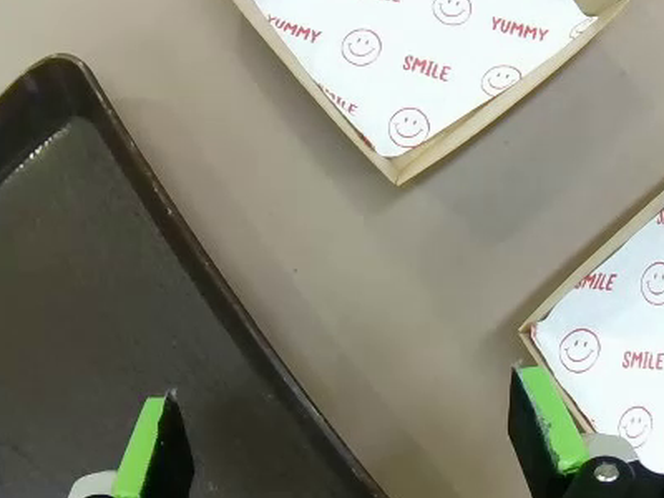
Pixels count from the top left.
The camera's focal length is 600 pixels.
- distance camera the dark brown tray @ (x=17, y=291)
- 27.1 centimeters from the camera.
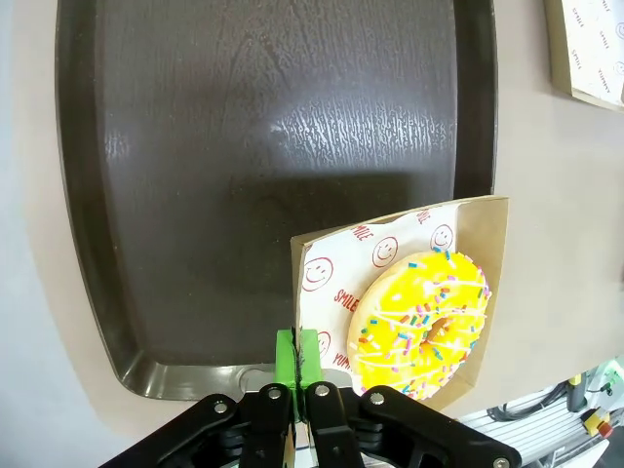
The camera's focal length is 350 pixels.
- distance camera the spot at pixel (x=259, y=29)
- 19.9 centimeters from the camera.
